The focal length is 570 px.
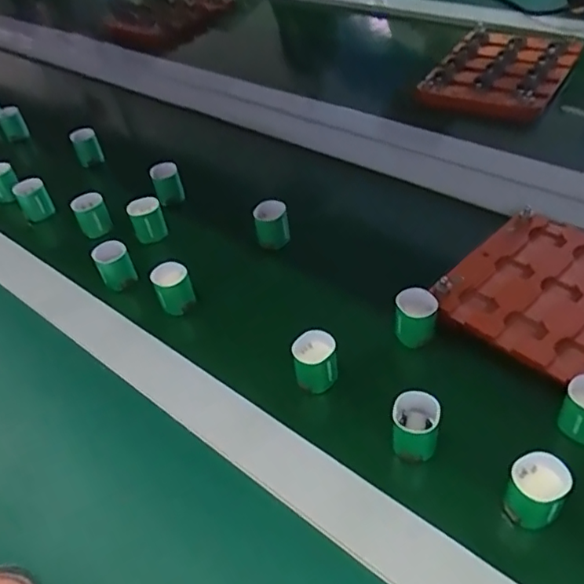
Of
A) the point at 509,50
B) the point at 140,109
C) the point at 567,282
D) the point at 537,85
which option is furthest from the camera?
the point at 140,109

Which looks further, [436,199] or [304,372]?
[436,199]

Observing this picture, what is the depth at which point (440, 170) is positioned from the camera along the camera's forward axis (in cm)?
61.3

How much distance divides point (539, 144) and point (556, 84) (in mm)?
263

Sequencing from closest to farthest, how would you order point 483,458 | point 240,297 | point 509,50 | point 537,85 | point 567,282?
1. point 483,458
2. point 567,282
3. point 240,297
4. point 537,85
5. point 509,50

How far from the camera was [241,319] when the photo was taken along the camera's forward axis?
1.746 ft

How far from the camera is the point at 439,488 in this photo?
1.296 ft

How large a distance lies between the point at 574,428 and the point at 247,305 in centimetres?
28.8

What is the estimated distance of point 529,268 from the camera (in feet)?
1.520

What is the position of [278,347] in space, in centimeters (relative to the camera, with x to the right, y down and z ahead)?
(-1.3, 5.1, 52.4)

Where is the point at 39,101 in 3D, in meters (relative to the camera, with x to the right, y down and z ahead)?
(-0.585, -0.441, 1.330)

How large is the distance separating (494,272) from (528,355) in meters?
0.082

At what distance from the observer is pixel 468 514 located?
0.376m

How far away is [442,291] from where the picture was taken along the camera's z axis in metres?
0.448

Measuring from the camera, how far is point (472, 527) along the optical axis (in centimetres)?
37.0

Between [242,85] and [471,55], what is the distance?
0.955 feet

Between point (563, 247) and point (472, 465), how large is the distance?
20.3cm

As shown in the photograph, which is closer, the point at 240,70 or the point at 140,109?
the point at 140,109

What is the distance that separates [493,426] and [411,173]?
320 mm

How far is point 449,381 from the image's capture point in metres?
0.427

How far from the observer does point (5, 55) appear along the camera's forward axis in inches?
41.03

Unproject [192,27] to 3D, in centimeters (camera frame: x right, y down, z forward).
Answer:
(-16.5, -44.2, 95.6)

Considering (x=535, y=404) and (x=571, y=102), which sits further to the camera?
(x=571, y=102)
